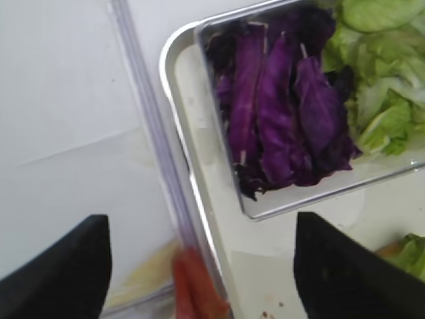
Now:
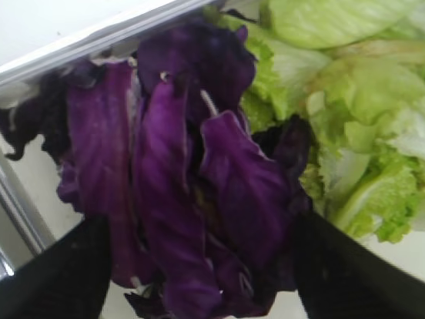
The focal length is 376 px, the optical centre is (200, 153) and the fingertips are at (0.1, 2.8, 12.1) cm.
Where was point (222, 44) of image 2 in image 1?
[319, 17]
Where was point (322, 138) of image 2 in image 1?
[362, 73]
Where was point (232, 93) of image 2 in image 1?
[319, 43]
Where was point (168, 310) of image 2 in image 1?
[263, 169]
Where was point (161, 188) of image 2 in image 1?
[271, 94]
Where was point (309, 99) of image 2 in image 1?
[359, 47]
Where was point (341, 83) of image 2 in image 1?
[376, 42]
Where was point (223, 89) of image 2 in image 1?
[314, 41]
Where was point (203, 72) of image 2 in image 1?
[303, 34]
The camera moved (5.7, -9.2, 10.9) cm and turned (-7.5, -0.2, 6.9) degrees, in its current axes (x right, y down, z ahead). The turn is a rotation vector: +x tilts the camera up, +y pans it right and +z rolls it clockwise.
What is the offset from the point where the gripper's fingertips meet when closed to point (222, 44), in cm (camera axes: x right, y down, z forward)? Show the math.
In image 1: (319, 17)
Lens distortion: small
With the camera's turn undone = (319, 17) rotated by (7.5, 0.2, -6.9) degrees = (306, -57)
Parallax in y = -57 - 44 = -101 px
Pixels from centre = -57 - 153 = -210 px
Depth = (focal length · move down - pixels from centre · move ahead) / parallax = (376 · (-9.2) - (-210) · 10.9) / (-101) = (-3459.2 - (-2289)) / (-101) = -1170.2 / (-101) = 11.6 cm
Right of the camera = (x - centre x) · depth / focal length = (222 - 200) · 11.6 / 376 = 0.7 cm
Down from the camera = (y - centre y) · depth / focal length = (44 - 153) · 11.6 / 376 = -3.4 cm
From the fingertips = (right, down, depth) - fingertips = (0.7, -3.4, 11.6) - (0.1, 2.8, 12.1) = (0.6, -6.2, -0.5) cm
Between the fingers? no
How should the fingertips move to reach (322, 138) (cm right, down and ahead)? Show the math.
In image 1: (362, 73)
Lens distortion: small
With the camera's turn undone = (362, 73) rotated by (7.5, 0.2, -6.9) degrees = (356, 0)
Parallax in y = 0 - 138 = -138 px
Pixels from centre = 0 - 153 = -153 px
Depth = (focal length · move down - pixels from centre · move ahead) / parallax = (376 · (-9.2) - (-153) · 10.9) / (-138) = (-3459.2 - (-1667.7)) / (-138) = -1791.5 / (-138) = 13.0 cm
Right of the camera = (x - centre x) · depth / focal length = (322 - 200) · 13.0 / 376 = 4.2 cm
Down from the camera = (y - centre y) · depth / focal length = (138 - 153) · 13.0 / 376 = -0.5 cm
From the fingertips = (right, down, depth) - fingertips = (4.2, -0.5, 13.0) - (0.1, 2.8, 12.1) = (4.1, -3.3, 0.9) cm
Between the fingers? no
